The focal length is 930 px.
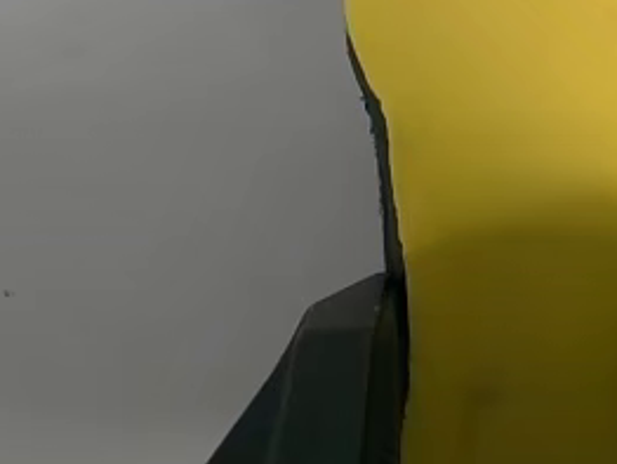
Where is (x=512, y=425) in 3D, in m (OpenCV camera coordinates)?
(0.020, 0.019, 0.091)

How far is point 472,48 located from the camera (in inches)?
3.58

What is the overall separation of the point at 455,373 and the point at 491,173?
0.020 metres

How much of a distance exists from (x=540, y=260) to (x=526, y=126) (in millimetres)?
13

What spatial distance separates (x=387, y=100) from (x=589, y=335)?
0.031m

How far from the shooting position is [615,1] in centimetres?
9.0

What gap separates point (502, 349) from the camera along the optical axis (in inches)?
3.57

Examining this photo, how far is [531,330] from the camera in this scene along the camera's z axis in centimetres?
9.0

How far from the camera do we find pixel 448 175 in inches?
3.59

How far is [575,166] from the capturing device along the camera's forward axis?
3.53 inches

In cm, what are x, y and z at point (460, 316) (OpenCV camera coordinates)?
(1.5, 0.8, 9.1)

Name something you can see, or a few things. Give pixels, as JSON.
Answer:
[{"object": "black underside", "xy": [385, 180]}]

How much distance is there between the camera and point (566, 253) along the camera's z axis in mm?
90

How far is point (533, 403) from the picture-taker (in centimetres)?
9.1
